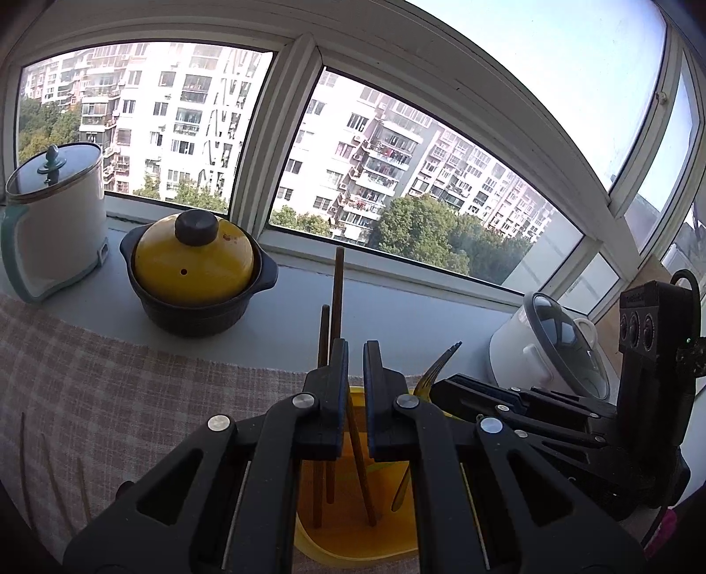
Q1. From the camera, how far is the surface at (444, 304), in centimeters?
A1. 56.1 centimeters.

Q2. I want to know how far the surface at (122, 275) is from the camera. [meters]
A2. 0.278 meters.

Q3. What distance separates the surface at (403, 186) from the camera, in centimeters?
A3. 45.5 centimeters.

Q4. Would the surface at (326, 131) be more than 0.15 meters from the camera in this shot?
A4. Yes.

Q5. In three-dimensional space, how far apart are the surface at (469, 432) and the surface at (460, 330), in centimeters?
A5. 48.3 centimeters.

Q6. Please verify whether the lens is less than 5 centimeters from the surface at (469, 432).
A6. No.

